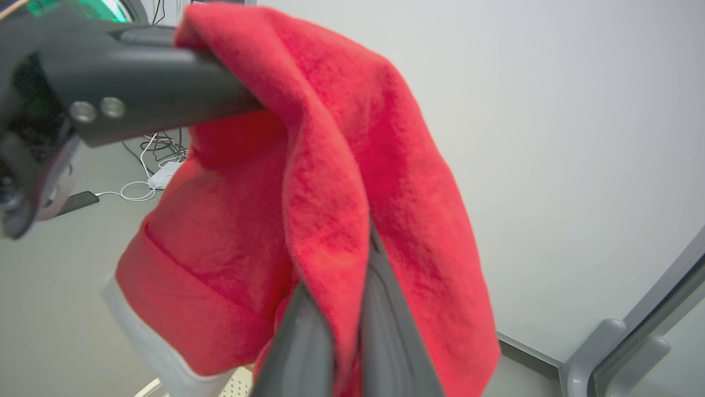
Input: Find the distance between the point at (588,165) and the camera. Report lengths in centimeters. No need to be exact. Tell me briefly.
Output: It's roughly 45 cm from the lens.
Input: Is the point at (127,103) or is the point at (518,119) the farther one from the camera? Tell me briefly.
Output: I think the point at (518,119).
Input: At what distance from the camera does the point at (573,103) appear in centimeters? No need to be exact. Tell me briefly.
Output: 43 cm.
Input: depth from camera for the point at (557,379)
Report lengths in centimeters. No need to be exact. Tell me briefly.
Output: The depth is 64 cm.
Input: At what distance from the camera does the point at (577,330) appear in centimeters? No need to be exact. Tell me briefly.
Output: 55 cm from the camera.
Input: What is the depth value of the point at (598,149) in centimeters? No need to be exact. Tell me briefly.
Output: Somewhere near 44 cm.
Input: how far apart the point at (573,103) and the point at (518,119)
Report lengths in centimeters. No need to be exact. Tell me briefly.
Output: 8 cm or so.
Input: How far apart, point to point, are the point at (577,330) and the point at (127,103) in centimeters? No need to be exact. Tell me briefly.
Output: Estimated: 77 cm.
